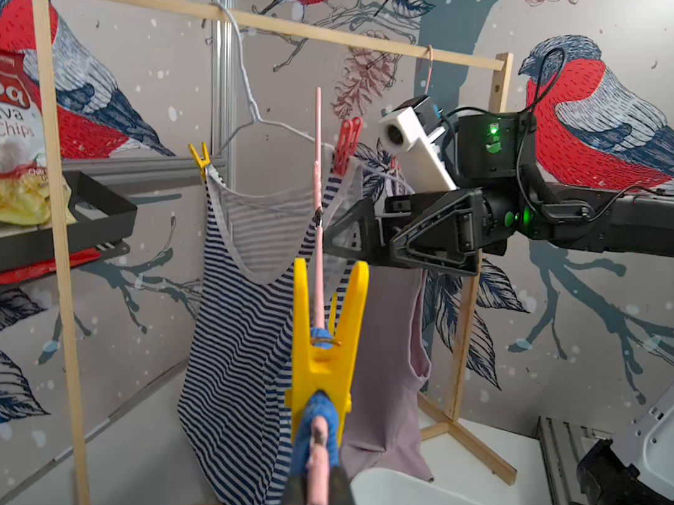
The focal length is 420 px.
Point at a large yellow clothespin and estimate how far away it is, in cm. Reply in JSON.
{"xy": [323, 367], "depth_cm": 11.1}
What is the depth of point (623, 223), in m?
0.389
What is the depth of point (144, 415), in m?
0.763
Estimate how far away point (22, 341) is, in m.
0.636
